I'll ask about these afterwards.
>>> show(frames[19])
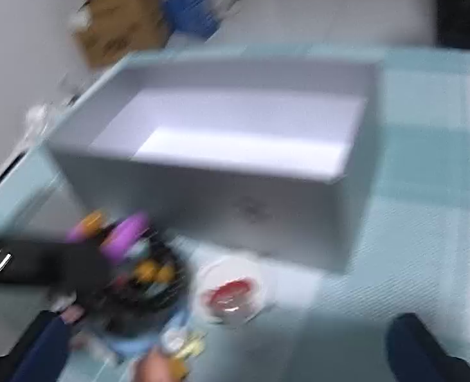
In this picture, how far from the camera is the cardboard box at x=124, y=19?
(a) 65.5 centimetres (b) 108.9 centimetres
b
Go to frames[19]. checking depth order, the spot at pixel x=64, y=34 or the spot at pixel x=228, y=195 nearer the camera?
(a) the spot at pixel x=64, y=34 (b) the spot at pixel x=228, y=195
b
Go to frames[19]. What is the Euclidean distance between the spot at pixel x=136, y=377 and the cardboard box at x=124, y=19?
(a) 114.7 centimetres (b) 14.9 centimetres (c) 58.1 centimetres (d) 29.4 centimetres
a
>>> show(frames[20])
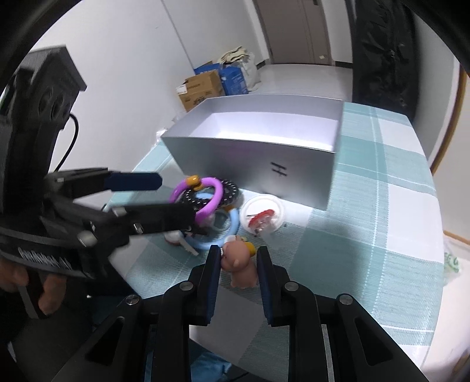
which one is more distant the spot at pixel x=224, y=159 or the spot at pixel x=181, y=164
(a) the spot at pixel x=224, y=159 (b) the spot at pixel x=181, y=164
b
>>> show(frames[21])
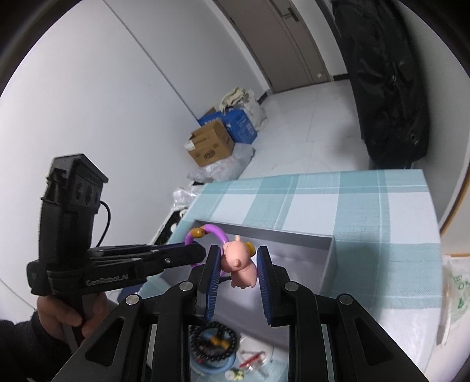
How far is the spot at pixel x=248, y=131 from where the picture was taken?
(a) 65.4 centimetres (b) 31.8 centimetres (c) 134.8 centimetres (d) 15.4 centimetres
c
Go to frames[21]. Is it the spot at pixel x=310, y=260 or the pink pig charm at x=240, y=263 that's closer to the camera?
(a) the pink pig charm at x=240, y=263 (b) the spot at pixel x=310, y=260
a
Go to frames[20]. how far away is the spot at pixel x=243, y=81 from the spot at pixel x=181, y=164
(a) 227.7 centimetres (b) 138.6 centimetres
b
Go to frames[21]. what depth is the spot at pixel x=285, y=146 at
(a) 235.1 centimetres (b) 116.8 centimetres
b
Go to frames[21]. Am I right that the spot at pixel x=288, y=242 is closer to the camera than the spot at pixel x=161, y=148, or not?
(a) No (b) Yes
b
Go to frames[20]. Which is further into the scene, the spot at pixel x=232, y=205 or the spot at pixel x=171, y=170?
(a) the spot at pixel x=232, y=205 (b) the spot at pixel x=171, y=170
b
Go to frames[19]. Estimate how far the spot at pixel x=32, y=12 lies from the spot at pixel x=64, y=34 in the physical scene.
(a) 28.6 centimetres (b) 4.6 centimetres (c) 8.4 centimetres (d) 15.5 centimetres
d
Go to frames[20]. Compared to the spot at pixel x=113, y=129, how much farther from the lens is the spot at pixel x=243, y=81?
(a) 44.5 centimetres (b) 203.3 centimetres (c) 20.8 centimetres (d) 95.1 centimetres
a
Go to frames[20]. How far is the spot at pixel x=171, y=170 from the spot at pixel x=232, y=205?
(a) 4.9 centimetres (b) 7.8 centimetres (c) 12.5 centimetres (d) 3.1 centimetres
c
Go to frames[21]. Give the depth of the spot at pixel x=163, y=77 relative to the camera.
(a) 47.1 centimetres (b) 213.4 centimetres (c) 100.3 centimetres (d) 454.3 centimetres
c
